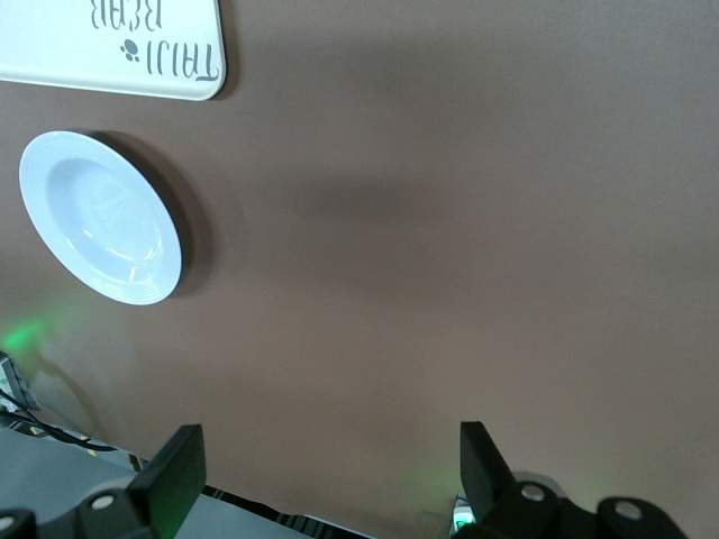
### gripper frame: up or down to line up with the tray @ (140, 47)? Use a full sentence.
Go up.

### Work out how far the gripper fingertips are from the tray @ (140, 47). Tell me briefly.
Distance from the fingertips to the tray @ (140, 47): 41.2 cm.

